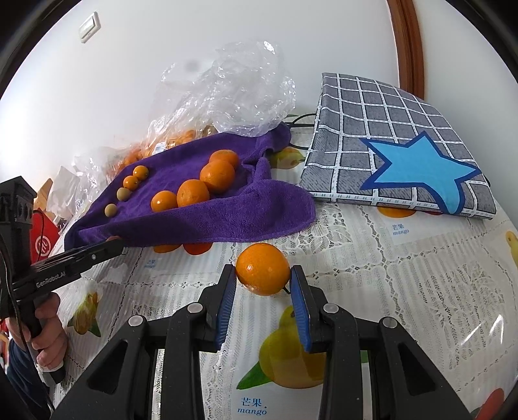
Prompt: Of the blue star and the orange seen at column 261, row 266, is the orange seen at column 261, row 266 the one that isn't nearer the camera?
Response: no

Prompt: If the rule is 'grab the orange seen at column 261, row 266 unless it is farther from the camera than the blue star', should the orange seen at column 261, row 266 be grabbed?
Response: yes

Prompt: If the picture were rotated 90 degrees to the left, would the orange seen at column 261, row 266 sit below or above the blue star?
Response: below

Prompt: A horizontal line sweeps up the photo from the bottom edge. Which of the blue star or the orange seen at column 261, row 266 does it touch first?
Response: the orange

Prompt: If the robot pushed the blue star sideways toward the orange seen at column 261, row 266, would it push to the left or right, as seen by the camera?
Response: left

Prompt: If the photo is rotated 90 degrees clockwise, which ends up farther left: the blue star or the orange seen at column 261, row 266?
Response: the orange

